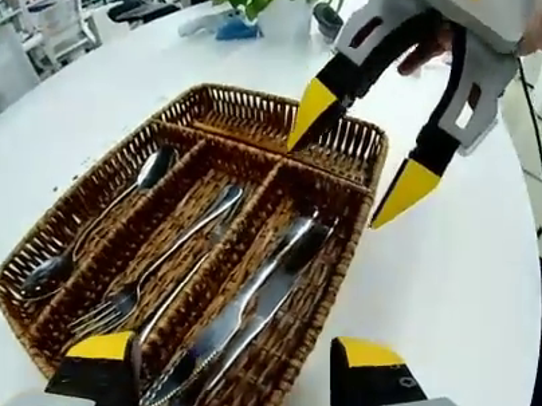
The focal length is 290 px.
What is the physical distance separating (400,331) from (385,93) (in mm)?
390

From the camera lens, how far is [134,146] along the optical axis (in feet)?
0.934

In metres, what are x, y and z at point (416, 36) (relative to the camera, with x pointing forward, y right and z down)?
(0.121, 0.083, -0.090)

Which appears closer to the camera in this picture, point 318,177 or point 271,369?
point 271,369

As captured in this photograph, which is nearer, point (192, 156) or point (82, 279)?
point (82, 279)

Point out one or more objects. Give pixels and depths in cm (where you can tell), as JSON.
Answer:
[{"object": "spoon", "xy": [150, 170], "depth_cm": 27.7}, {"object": "white pot", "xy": [285, 18], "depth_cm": 55.6}, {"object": "brown wicker cutlery basket", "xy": [341, 256]}]

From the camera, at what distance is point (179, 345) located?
183 mm

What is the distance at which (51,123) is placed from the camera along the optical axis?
0.417 metres

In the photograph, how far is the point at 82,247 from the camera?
23.4 cm

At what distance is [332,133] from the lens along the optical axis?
313 millimetres

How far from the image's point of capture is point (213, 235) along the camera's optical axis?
24.8 centimetres

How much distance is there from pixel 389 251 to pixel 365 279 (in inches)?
1.58

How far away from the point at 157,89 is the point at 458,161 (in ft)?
1.670

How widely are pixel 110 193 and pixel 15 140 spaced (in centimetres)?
39.7

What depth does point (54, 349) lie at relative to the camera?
0.157 metres

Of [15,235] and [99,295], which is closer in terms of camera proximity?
[99,295]

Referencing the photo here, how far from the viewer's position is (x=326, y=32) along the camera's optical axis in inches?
24.11

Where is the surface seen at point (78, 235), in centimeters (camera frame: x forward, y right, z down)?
(24.0, -19.6, 3.4)
